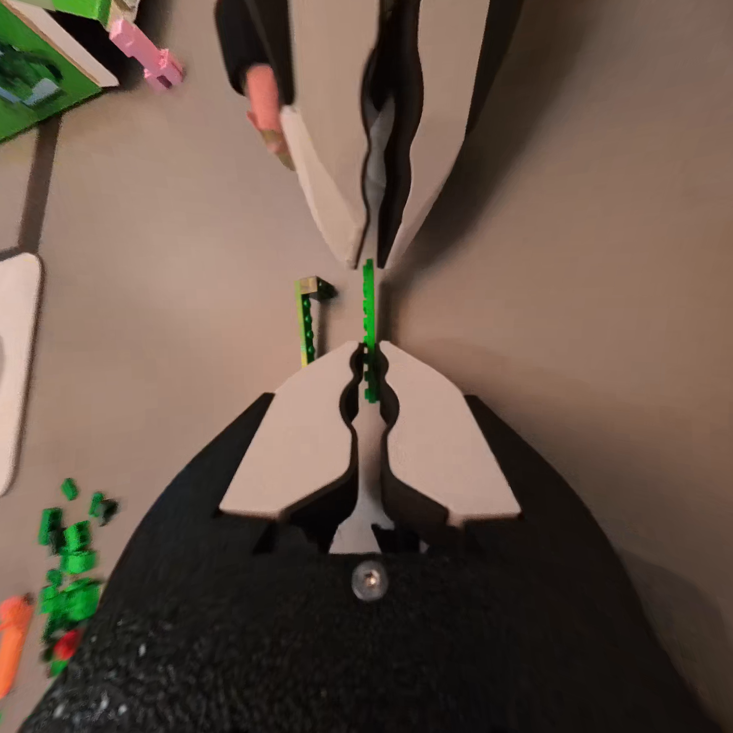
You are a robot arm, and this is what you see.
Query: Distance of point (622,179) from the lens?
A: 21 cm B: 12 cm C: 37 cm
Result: B: 12 cm
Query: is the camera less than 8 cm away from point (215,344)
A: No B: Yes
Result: A: No
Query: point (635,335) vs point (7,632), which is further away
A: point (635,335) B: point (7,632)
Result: B: point (7,632)
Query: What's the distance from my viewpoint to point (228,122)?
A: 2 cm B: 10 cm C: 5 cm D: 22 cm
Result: D: 22 cm
